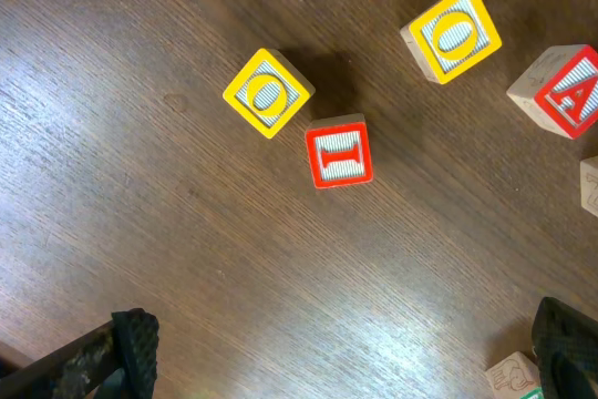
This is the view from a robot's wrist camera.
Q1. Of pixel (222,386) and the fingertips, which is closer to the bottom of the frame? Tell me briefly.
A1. Pixel (222,386) is closer to the bottom edge than the fingertips.

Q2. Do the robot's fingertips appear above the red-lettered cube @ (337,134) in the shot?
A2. No.

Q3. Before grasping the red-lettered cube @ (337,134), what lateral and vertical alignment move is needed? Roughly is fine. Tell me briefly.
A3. 2 mm to the right and 25 mm up, roughly.

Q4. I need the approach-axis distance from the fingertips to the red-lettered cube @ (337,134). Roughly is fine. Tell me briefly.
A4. The red-lettered cube @ (337,134) is 97 mm ahead.

